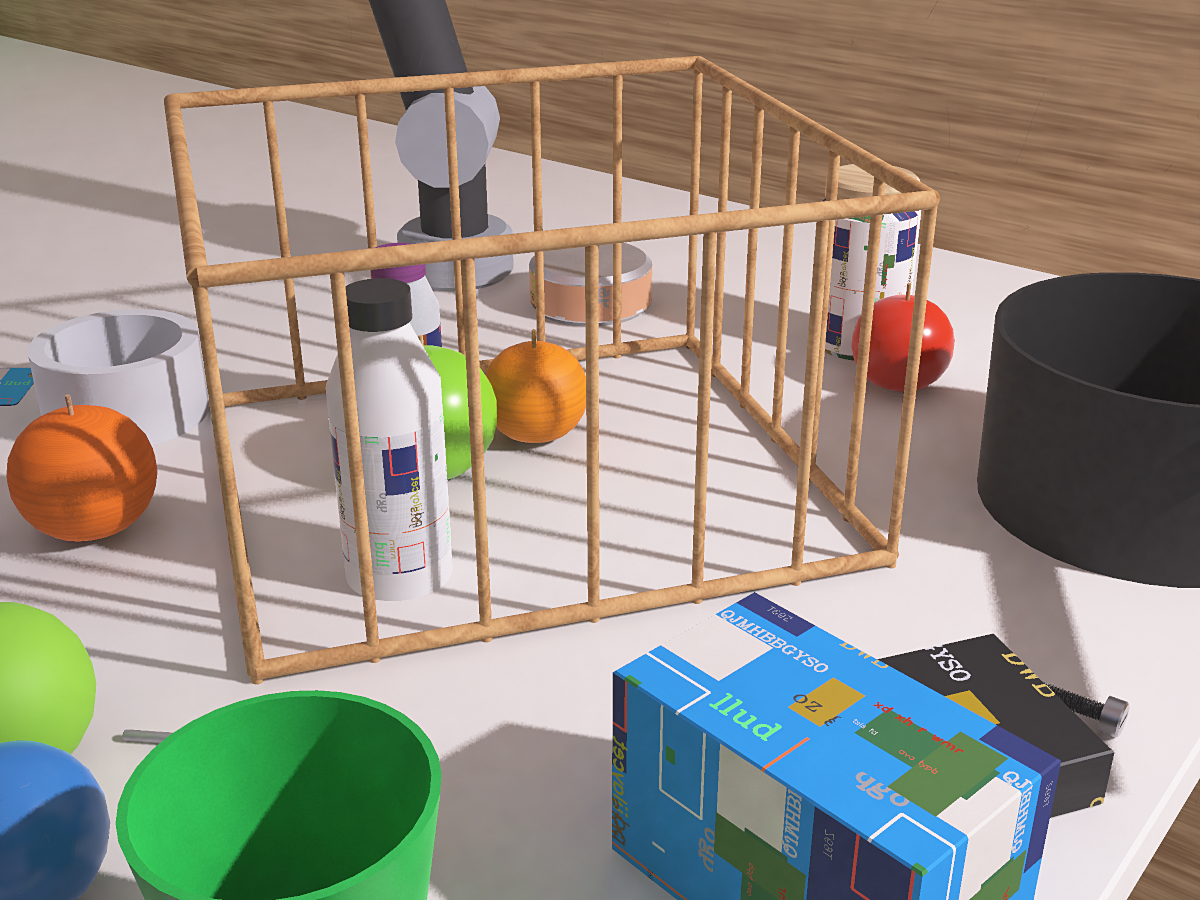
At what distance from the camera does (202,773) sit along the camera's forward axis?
16.81 inches

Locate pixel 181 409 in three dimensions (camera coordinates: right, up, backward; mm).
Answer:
(-239, 23, -788)

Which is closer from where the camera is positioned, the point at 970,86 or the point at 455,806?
the point at 455,806

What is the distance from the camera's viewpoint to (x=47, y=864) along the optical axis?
1.452ft

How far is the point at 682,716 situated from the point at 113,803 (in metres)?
0.231

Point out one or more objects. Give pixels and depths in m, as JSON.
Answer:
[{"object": "box", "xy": [815, 773], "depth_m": 0.417}, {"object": "bolt", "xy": [1100, 712], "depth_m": 0.555}]

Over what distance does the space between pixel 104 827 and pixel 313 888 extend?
7.5 cm

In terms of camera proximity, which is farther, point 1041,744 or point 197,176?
point 197,176

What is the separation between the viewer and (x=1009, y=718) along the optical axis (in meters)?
0.525

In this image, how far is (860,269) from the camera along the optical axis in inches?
33.34

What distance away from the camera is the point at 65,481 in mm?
652

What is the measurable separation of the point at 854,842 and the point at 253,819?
190mm

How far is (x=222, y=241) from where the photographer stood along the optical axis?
108.7cm

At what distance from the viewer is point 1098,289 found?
0.754 meters

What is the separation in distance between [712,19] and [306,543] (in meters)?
0.631

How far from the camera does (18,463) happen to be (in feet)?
2.160

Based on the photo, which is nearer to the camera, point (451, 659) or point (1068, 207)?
point (451, 659)

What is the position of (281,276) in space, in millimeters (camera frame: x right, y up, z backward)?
(-118, 64, -510)
